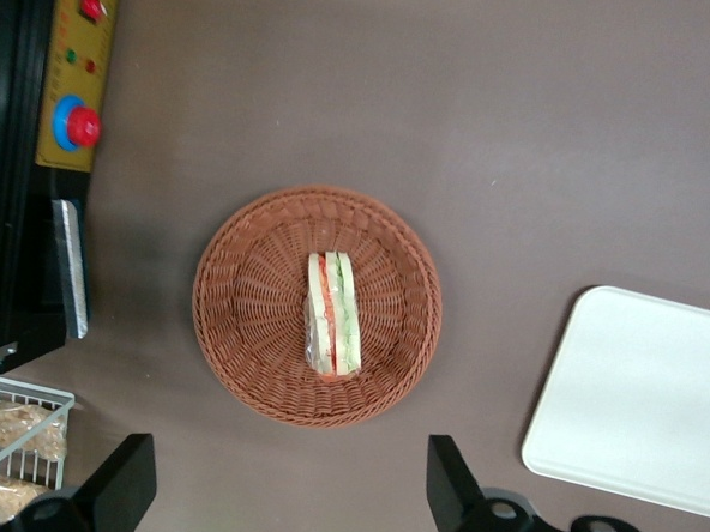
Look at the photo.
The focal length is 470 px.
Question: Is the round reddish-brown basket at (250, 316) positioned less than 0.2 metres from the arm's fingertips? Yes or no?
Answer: No

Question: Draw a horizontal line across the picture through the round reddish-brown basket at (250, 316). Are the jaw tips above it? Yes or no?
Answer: No

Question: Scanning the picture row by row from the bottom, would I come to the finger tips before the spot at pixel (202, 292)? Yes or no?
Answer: Yes

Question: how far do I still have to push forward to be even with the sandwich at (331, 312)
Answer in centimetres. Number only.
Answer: 34.7

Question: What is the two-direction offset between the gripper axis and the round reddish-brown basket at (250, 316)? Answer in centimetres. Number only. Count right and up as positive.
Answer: (-8.7, -5.1)

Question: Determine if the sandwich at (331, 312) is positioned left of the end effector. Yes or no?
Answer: No

